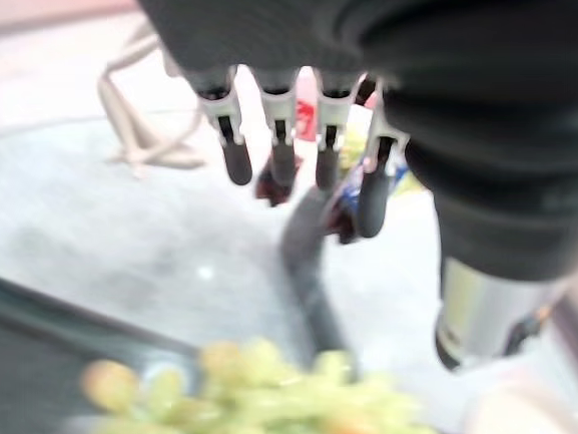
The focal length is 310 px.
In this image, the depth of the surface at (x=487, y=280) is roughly 2.9 inches.
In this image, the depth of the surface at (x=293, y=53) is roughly 3.2 inches.
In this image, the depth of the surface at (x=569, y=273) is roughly 2.7 inches.
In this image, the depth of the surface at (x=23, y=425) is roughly 7.1 inches.
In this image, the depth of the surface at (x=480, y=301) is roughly 3.2 inches.
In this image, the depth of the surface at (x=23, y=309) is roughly 9.3 inches.
